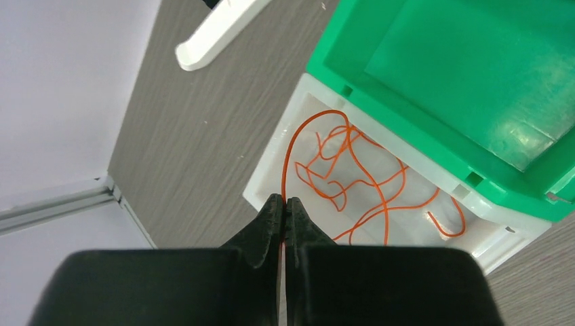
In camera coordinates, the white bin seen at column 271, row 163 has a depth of 9.3 inches.
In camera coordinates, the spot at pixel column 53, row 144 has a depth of 18.2 inches.
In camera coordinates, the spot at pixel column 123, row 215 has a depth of 24.5 inches.
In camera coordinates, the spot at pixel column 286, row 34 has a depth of 11.5 inches.
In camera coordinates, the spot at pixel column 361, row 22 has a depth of 7.8 inches.
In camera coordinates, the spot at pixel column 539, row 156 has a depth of 7.8 inches.
